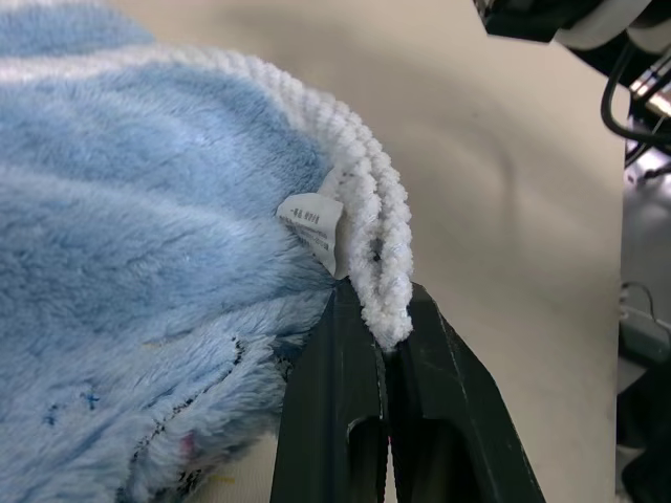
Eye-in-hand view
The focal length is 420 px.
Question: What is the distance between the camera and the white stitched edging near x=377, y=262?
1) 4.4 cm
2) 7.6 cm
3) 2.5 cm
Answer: 2

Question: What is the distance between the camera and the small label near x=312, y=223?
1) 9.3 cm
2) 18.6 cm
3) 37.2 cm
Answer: 1

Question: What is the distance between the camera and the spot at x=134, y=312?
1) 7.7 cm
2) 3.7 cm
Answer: 1

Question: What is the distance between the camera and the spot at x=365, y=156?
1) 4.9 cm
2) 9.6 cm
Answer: 2

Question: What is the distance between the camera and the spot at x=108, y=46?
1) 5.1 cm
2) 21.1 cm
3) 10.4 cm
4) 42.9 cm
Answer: 3

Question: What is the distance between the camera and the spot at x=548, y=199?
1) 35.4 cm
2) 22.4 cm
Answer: 2

